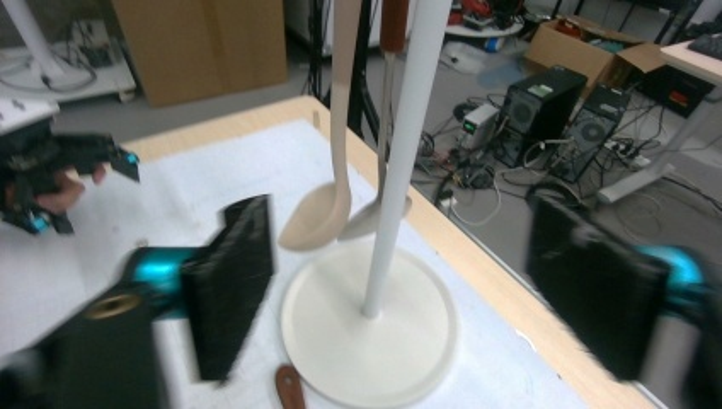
distance from point 378,276 to the pole near 401,154 is roughly 6.0 inches
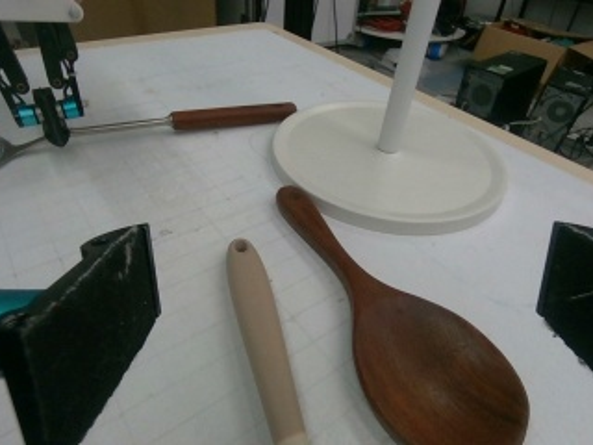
distance from the wooden spoon near 412,349 to the pale handle near 264,342 is roughly 2.9 inches
